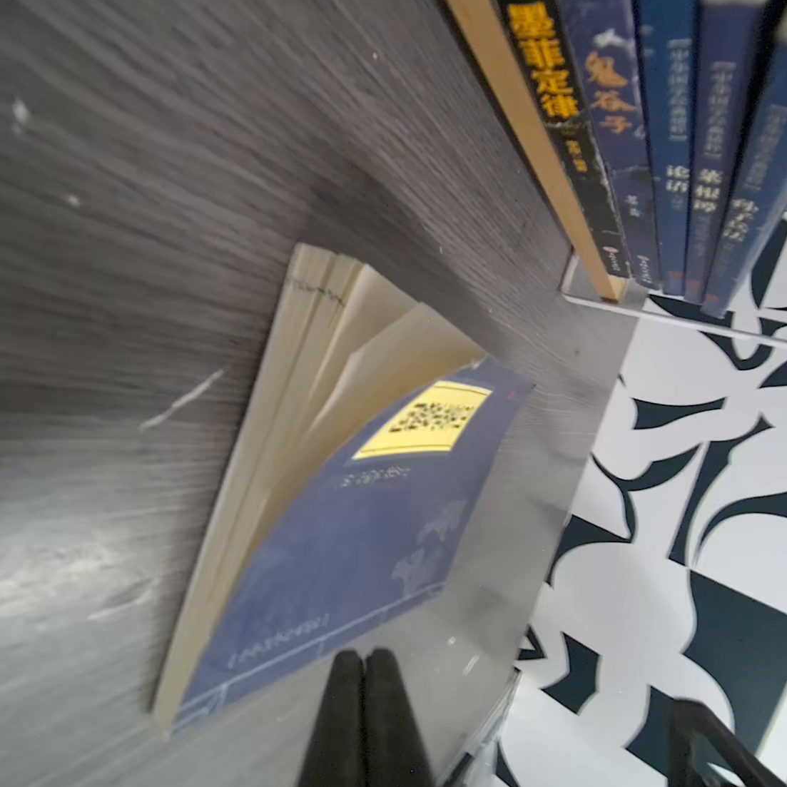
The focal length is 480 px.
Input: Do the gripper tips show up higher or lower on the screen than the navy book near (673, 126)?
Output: Lower.
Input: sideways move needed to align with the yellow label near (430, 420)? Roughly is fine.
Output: 3 cm right.
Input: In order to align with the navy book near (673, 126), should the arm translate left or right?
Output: Right.
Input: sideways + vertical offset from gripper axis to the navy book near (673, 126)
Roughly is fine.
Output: 7 cm right, then 9 cm up.
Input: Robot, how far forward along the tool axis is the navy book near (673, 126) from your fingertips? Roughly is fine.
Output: 5 cm.
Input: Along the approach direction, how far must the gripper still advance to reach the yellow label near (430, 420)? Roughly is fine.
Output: 9 cm.
